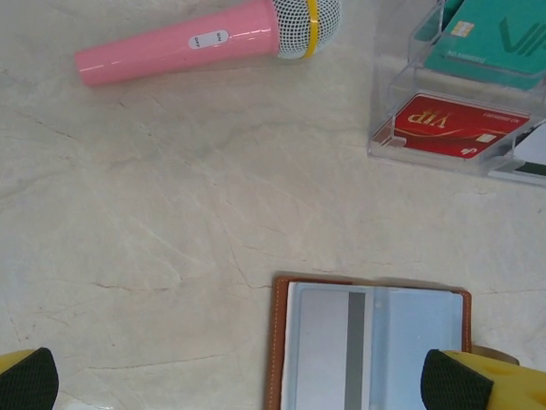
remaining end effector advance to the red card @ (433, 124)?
0.196 metres
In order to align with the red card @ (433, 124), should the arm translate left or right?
Right
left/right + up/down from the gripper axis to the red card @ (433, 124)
Right: 0.137 metres, up: 0.025 metres
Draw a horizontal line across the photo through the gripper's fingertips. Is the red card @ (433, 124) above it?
Yes
